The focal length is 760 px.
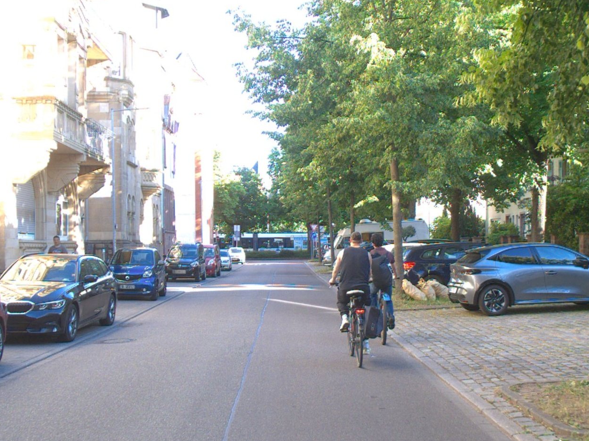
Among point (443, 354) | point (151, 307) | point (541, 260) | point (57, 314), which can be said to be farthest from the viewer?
point (151, 307)

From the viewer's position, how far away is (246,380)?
30.0 ft

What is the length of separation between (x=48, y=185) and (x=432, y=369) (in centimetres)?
1666

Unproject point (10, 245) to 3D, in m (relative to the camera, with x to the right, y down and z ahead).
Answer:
(-7.48, 0.62, 20.19)

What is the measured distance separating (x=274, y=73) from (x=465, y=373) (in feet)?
38.7

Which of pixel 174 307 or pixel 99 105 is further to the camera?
pixel 99 105

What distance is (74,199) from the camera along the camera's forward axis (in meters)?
26.9

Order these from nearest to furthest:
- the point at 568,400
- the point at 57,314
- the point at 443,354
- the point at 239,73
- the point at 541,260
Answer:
the point at 568,400, the point at 443,354, the point at 57,314, the point at 541,260, the point at 239,73

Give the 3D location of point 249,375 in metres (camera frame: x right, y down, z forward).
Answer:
(-0.57, 1.86, 9.61)

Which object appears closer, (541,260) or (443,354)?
(443,354)

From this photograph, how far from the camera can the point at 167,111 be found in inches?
1909

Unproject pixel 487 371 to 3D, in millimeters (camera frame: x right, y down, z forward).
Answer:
(2409, 1796, 9477)

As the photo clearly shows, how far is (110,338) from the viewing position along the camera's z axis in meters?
14.6

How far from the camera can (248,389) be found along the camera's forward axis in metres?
8.67

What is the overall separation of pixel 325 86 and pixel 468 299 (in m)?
6.54

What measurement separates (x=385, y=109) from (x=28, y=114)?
10073 mm

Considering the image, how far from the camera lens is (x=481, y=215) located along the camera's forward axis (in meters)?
68.1

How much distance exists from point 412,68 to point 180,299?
11.0 meters

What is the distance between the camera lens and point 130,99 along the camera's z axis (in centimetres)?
3562

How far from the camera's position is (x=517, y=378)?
8963 mm

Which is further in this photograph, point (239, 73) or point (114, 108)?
point (114, 108)

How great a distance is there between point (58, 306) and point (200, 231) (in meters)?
57.7

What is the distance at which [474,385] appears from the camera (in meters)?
8.74
